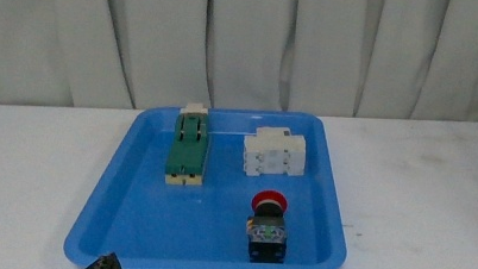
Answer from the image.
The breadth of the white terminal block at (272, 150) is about 7.4 cm.
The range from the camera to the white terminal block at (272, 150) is 58.1 cm.
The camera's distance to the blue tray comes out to 50.5 cm.
